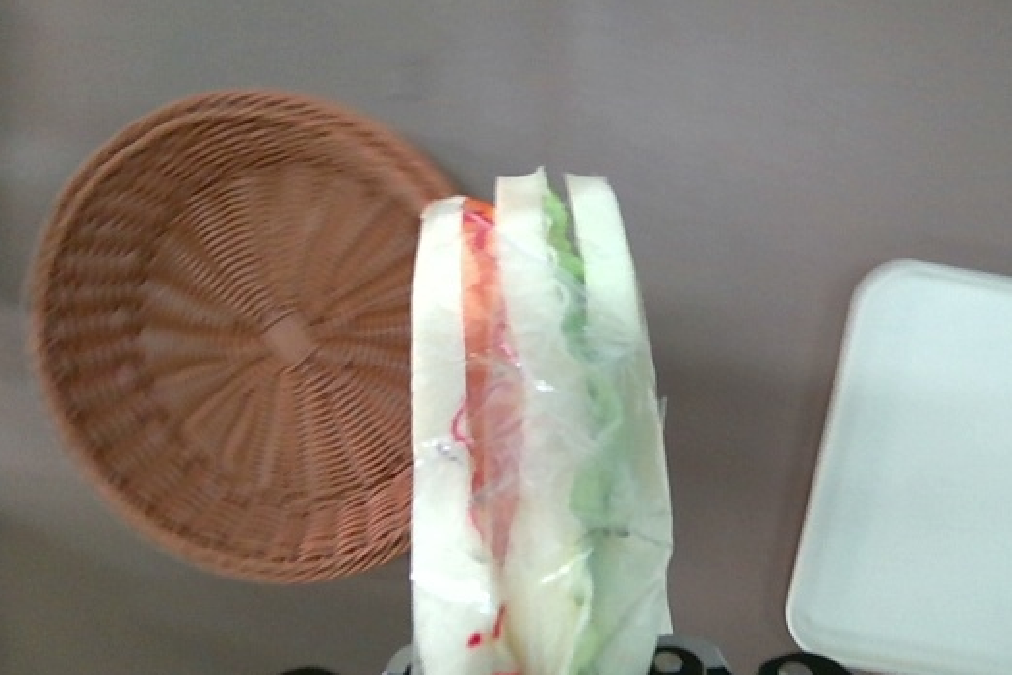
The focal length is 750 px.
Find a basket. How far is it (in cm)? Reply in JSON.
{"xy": [224, 263], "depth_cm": 47.6}
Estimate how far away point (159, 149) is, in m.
0.434
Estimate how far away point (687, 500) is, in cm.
49.3
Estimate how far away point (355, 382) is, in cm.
48.1
